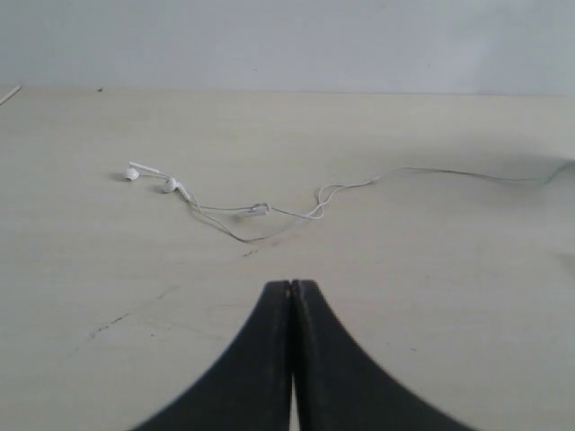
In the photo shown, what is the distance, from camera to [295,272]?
36.2cm

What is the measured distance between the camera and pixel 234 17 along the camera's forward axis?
1.949ft

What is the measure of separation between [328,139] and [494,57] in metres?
0.29

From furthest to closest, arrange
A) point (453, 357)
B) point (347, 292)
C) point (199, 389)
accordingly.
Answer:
point (347, 292), point (453, 357), point (199, 389)

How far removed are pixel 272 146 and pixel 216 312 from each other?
0.25 m

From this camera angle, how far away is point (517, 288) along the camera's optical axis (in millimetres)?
355

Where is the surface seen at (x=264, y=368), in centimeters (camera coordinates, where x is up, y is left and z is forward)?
(-2.9, 0.4, 7.5)

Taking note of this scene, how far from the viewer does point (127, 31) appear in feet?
1.98

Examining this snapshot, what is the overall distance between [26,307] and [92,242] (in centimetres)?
7.4

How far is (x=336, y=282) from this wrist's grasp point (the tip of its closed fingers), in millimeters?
241

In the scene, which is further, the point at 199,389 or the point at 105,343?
the point at 105,343

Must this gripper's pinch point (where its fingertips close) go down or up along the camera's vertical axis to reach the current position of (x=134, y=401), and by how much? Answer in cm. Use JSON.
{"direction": "down", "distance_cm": 9.3}

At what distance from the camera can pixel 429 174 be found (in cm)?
49.0

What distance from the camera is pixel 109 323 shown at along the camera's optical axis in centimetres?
31.7

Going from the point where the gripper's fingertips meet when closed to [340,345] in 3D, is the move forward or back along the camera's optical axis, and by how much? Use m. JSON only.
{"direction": "back", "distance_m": 0.036}

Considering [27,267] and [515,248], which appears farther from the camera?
[515,248]

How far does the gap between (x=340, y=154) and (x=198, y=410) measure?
470 mm

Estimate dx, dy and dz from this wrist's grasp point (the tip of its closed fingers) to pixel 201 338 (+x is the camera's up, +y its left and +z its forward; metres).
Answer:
(-0.068, 0.060, 0.188)

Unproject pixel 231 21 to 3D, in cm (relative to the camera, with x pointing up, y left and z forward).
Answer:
(23.4, 7.3, 59.7)

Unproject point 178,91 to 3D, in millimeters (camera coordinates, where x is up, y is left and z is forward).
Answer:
(154, 159, 656)

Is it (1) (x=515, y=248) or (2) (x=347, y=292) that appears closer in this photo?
(2) (x=347, y=292)

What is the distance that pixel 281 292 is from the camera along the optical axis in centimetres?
10.7

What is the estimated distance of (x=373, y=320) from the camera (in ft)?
1.07

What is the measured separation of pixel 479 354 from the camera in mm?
304

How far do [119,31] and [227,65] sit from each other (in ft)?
0.49

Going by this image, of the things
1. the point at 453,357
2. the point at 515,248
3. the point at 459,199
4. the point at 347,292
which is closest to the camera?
the point at 453,357

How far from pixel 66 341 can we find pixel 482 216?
0.37 m
